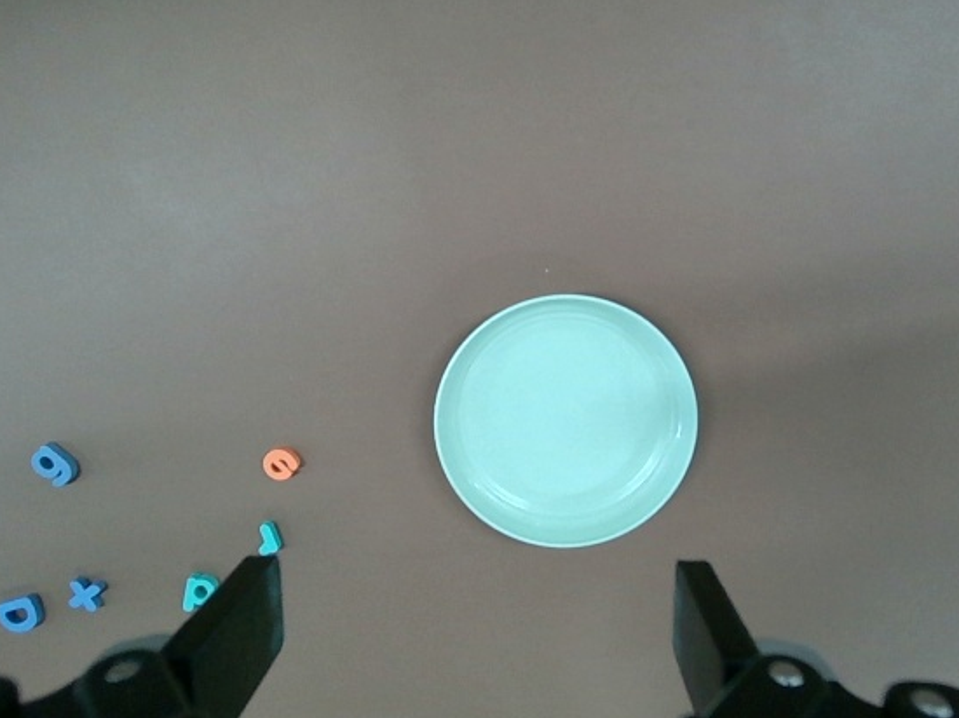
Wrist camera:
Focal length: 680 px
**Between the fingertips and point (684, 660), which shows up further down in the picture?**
point (684, 660)

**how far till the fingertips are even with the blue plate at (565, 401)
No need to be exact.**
36 cm

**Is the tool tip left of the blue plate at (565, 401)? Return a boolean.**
true

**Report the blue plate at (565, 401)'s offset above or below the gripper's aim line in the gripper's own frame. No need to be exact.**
4 cm down

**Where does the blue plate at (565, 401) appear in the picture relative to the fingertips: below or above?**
above

